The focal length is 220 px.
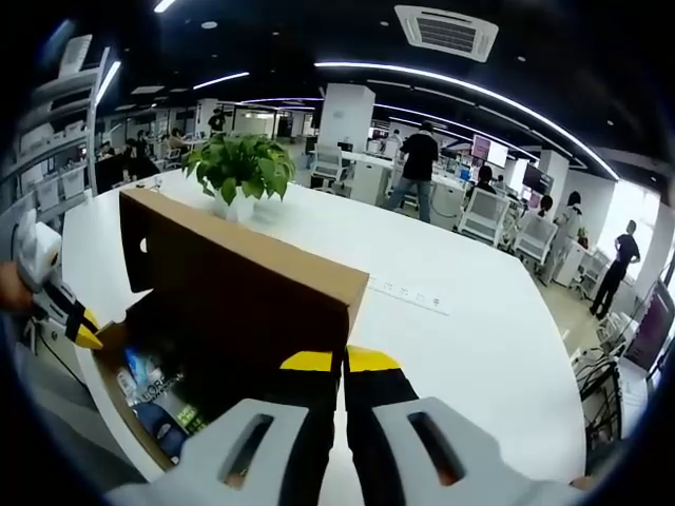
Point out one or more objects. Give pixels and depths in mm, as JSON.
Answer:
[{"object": "white tabletop", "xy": [475, 316], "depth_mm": 452}, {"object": "potted plant", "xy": [242, 169], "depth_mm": 576}]

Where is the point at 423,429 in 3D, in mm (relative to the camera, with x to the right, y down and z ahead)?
(25, 52, 45)

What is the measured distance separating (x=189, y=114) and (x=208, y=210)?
6.881 meters

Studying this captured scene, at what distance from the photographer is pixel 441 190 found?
8.859 ft

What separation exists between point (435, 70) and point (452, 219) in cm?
267.0

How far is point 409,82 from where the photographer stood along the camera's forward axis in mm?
3781

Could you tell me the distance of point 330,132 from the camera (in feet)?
16.704

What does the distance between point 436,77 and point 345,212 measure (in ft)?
12.466

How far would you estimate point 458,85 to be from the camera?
121.09 inches

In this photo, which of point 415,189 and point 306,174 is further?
point 306,174

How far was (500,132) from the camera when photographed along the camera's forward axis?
13.981ft

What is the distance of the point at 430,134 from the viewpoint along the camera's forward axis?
7.617 feet

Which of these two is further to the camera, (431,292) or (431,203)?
(431,203)

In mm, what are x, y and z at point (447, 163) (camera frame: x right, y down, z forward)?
(2821, -2202, 4938)

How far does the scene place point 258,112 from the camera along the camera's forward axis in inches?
215.36

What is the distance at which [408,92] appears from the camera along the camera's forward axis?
14.242 ft

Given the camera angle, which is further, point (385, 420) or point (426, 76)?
point (426, 76)

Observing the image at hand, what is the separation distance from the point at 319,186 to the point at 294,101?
365.6 cm
